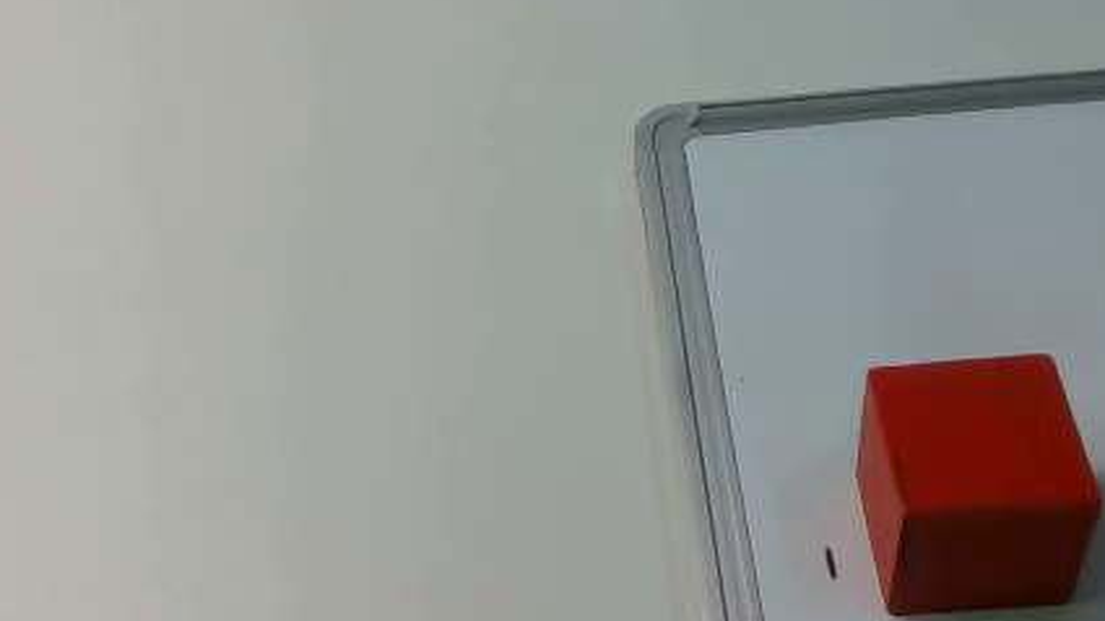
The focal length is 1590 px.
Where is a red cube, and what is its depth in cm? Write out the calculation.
Location: (973, 476)
Opposite edges: (969, 358), (989, 610)
Span in the image = √((989 − 969)² + (610 − 358)²) = 253 px
True span ≈ 6.9 cm
Distance = focal length × true span / span in the image = 1590 × 6.9 / 253 = 43.4 cm
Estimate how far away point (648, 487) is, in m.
0.486
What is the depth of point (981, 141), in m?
0.575
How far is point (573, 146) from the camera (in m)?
0.596
